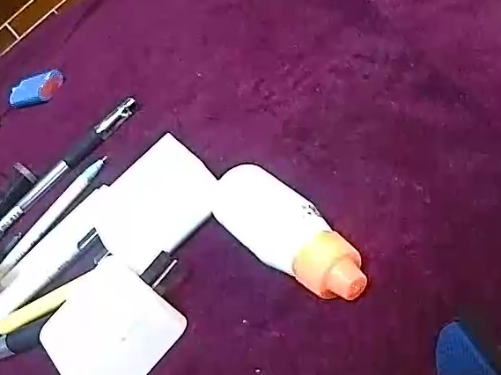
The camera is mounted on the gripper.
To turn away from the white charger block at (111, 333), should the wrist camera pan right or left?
Right.
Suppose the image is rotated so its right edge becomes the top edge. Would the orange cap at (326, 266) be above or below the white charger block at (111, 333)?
Above.
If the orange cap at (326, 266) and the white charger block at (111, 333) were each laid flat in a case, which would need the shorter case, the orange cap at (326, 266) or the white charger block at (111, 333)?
The orange cap.
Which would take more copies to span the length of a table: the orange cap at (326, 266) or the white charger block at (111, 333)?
The orange cap.
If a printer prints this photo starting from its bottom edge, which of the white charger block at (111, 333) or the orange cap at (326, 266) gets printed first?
The white charger block.
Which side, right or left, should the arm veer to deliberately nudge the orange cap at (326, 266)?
Right.
